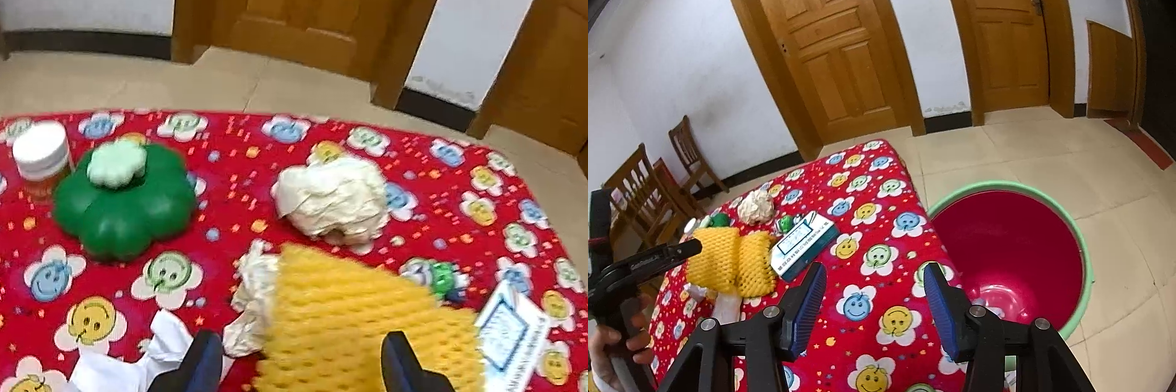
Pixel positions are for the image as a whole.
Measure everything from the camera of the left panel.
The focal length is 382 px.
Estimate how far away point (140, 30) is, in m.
1.332
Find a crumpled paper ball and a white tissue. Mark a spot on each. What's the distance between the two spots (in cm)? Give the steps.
Crumpled paper ball: at (333, 197), depth ≈ 21.7 cm
White tissue: at (126, 371), depth ≈ 16.0 cm
Offset in the image plane ≈ 13.3 cm
Depth offset = 21.7 - 16.0 = 5.7 cm
Straight-line distance = sqrt(offset in the image plane^2 + depth offset^2) = sqrt(13.3^2 + 5.7^2) = 14.5 cm
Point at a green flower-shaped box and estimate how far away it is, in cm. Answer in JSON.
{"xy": [126, 203], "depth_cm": 20.4}
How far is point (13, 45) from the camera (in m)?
1.315
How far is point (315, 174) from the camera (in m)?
0.222
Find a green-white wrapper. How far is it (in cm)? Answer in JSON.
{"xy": [438, 275], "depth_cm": 22.9}
